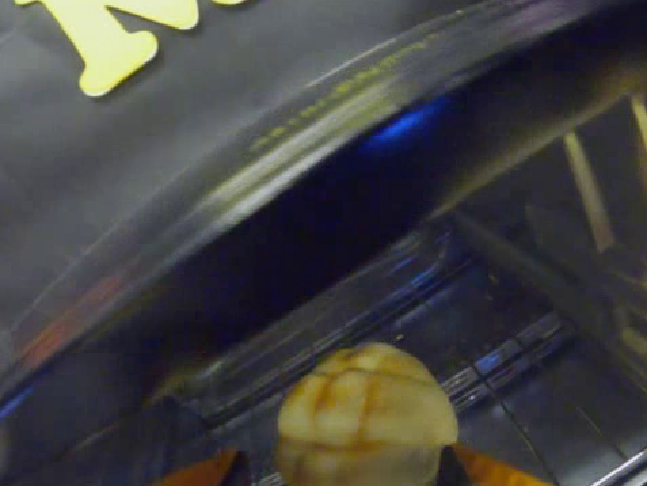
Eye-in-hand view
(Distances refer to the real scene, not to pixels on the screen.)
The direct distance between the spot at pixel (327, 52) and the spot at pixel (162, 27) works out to 22.3 centimeters.
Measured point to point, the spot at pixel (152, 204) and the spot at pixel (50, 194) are 14.9 centimeters apart.
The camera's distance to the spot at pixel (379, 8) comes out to 48.6 centimeters.
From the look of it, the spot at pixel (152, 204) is 52.5 centimeters from the camera.
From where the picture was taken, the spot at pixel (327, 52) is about 49.9 centimeters away.
